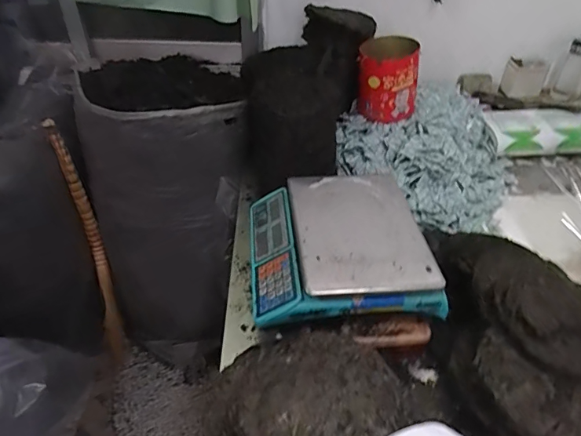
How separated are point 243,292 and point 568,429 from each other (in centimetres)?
57.1

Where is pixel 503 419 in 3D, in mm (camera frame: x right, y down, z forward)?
(296, 280, 615)

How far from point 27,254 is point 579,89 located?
67.84 inches

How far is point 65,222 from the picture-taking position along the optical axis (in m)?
1.035

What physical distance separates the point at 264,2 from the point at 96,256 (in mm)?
934

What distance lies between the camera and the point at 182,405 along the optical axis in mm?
1377

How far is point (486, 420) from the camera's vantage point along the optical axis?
0.667 meters

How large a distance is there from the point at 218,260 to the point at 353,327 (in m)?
0.682

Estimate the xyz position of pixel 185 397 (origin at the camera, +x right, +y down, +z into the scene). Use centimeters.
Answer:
(-33.2, 56.9, 140.1)

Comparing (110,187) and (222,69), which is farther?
(222,69)

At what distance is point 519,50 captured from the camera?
1.465 m

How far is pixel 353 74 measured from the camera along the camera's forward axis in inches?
48.83

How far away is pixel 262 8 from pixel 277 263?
882 millimetres

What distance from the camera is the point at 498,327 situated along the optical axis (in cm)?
69.5

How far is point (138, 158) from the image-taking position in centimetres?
113.0

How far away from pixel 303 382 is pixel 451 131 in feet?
2.879

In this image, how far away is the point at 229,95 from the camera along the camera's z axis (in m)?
1.213

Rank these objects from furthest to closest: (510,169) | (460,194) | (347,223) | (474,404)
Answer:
(510,169) > (460,194) > (347,223) > (474,404)

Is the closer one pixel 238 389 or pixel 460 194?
pixel 238 389

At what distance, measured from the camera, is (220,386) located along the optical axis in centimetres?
59.3

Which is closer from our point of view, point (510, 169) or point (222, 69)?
point (510, 169)

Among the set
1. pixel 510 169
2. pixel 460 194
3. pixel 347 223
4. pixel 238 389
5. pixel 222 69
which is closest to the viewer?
pixel 238 389

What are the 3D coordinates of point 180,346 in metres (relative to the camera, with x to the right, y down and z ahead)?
(-0.371, 0.437, 1.497)
